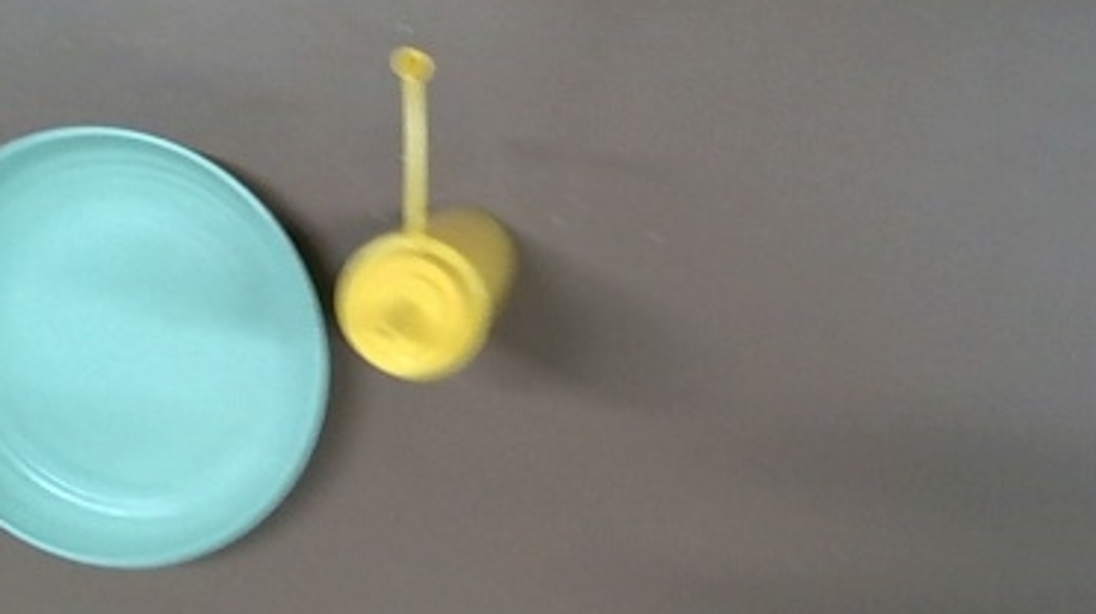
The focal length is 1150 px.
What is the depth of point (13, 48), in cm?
51.2
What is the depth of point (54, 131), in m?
0.491
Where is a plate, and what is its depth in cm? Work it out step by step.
Location: (107, 317)
Edge pixels: (110, 128), (110, 565)
Apparent size = 565 - 128 = 437 px
Physical size: about 19.9 cm
Depth = focal length * physical size / apparent size = 1150 * 19.9 / 437 = 52.4 cm
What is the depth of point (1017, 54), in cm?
47.2
